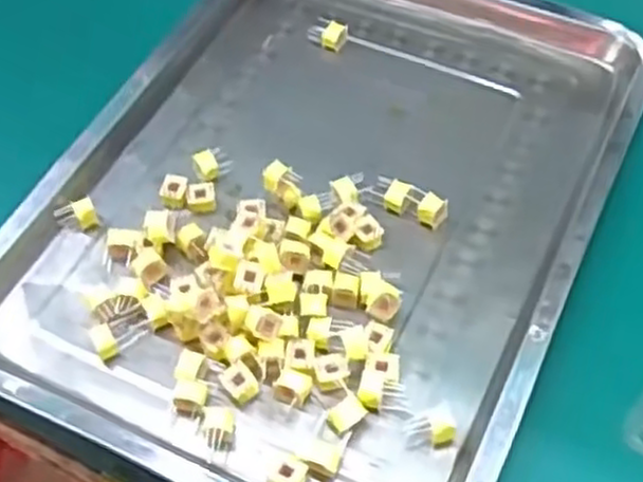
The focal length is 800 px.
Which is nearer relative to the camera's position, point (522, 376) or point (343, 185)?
point (522, 376)

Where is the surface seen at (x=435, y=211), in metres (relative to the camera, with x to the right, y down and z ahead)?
(0.063, -0.016, 0.448)

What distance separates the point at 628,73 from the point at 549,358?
0.213 meters

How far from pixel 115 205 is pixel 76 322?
0.076m

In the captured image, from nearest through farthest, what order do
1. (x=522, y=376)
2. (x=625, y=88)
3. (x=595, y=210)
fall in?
(x=522, y=376) < (x=595, y=210) < (x=625, y=88)

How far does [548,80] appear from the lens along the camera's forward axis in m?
0.521

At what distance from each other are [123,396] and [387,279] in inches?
5.92

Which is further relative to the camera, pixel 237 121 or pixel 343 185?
pixel 237 121

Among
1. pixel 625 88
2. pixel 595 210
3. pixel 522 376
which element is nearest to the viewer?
pixel 522 376

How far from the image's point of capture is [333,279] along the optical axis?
0.423 metres

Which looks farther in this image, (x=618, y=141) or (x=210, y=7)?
(x=210, y=7)

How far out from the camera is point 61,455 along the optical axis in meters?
0.385

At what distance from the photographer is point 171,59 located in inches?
20.69

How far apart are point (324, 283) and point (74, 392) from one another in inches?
5.47

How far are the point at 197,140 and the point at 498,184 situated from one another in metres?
0.184

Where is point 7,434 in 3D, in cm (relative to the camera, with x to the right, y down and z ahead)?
(-15.7, 9.7, 39.1)

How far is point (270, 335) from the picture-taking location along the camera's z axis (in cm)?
39.2

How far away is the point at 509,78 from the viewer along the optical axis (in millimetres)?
525

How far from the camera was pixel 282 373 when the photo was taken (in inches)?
15.36

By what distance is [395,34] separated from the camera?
1.795ft

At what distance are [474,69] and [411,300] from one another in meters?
0.187

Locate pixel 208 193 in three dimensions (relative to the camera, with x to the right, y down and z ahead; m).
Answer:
(-0.066, -0.028, 0.466)

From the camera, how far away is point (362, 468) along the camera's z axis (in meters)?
0.372
